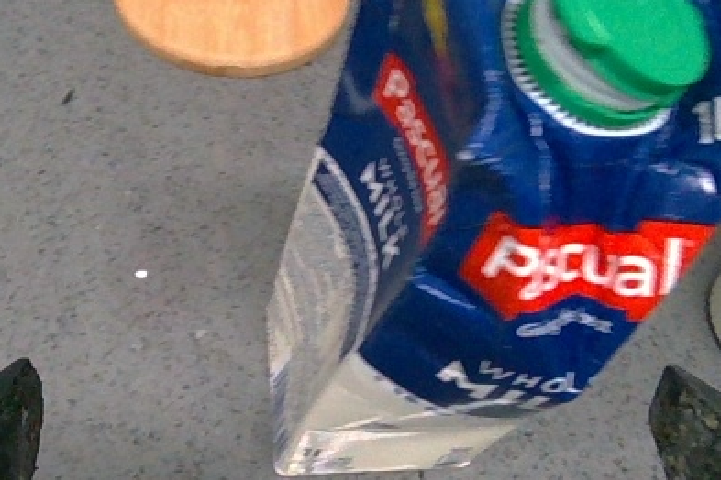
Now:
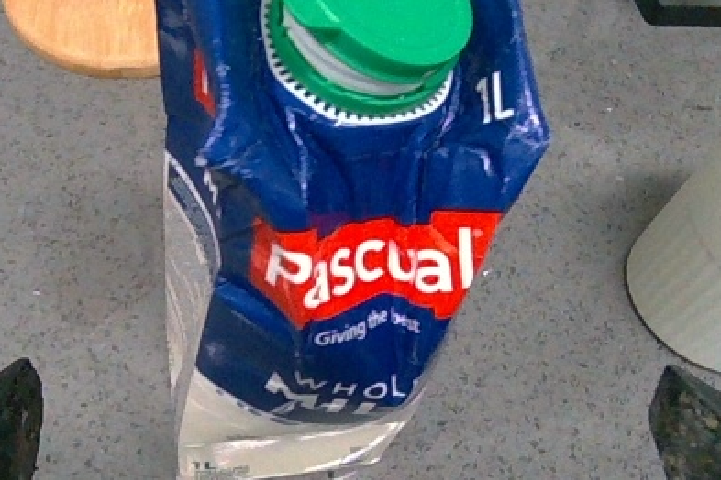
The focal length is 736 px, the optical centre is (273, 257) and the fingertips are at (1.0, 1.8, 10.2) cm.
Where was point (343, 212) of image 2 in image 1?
[559, 215]
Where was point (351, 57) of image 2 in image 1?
[610, 73]
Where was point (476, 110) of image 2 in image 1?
[692, 131]
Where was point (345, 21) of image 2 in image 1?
[613, 39]
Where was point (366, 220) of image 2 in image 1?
[574, 224]
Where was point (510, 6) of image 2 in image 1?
out of view
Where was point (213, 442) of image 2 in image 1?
[336, 430]
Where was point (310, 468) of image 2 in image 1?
[405, 466]
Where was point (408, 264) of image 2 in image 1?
[605, 268]
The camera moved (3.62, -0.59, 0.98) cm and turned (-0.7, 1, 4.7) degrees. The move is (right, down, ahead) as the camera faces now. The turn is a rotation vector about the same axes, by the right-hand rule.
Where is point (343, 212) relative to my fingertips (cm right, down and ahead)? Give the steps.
Same point in image 1: (559, 215)
Lens distortion: small
Without the rotation = (559, 215) rotated by (0.7, -1, -4.7) degrees = (540, 184)
Parallax in x = 540 - 343 = 197 px
Pixels from centre = 540 - 273 = 267 px
Depth = (focal length * move right - pixels from centre * move ahead) / parallax = (736 * 3.62 - 267 * 0.98) / 197 = (2664.32 - 261.66) / 197 = 2402.66 / 197 = 12.2 cm
Right of the camera = (x - centre x) * depth / focal length = (343 - 273) * 12.2 / 736 = 1.2 cm
Down from the camera = (y - centre y) * depth / focal length = (212 - 257) * 12.2 / 736 = -0.7 cm
From the fingertips = (right, down, depth) - fingertips = (1.2, -0.7, 12.2) - (1.0, 1.8, 10.2) = (0.2, -2.5, 2.0) cm
If I closed now, would that point be between the fingertips? no
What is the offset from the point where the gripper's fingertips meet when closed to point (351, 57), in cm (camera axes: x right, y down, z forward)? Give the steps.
Same point in image 1: (610, 73)
Lens distortion: small
Without the rotation = (610, 73) rotated by (0.7, -1, -4.7) degrees = (579, 38)
Parallax in x = 579 - 351 = 228 px
Pixels from centre = 579 - 273 = 306 px
Depth = (focal length * move right - pixels from centre * move ahead) / parallax = (736 * 3.62 - 306 * 0.98) / 228 = (2664.32 - 299.88) / 228 = 2364.44 / 228 = 10.4 cm
Right of the camera = (x - centre x) * depth / focal length = (351 - 273) * 10.4 / 736 = 1.1 cm
Down from the camera = (y - centre y) * depth / focal length = (57 - 257) * 10.4 / 736 = -2.8 cm
From the fingertips = (right, down, depth) - fingertips = (1.1, -2.8, 10.4) - (1.0, 1.8, 10.2) = (0.1, -4.6, 0.2) cm
If I closed now, would that point be between the fingertips? no
